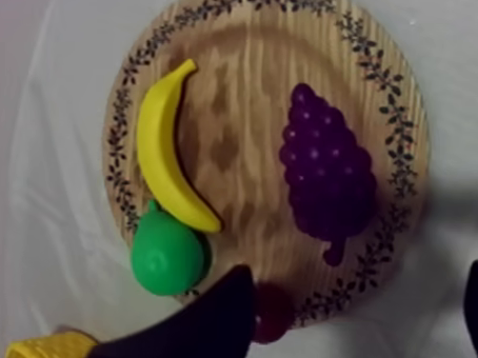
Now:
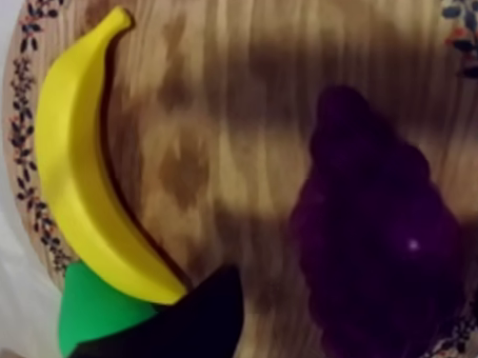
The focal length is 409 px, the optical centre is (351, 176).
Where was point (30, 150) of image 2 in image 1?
[122, 146]
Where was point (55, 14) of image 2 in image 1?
[148, 63]
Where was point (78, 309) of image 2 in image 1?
[149, 230]
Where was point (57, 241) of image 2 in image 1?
[133, 207]
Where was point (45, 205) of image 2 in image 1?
[128, 181]
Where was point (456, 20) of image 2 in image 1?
[359, 52]
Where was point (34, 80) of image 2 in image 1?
[130, 102]
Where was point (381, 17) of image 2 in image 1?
[324, 56]
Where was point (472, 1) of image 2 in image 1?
[366, 41]
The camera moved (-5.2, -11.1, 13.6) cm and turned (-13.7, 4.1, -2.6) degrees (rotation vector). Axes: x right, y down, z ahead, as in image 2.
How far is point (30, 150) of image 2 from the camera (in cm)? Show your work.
Same point in image 1: (122, 146)
Lens distortion: too large to triangulate
Estimated depth ≈ 20.6 cm
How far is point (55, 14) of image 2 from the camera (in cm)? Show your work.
Same point in image 1: (148, 63)
Lens distortion: too large to triangulate
Estimated depth ≈ 17.7 cm
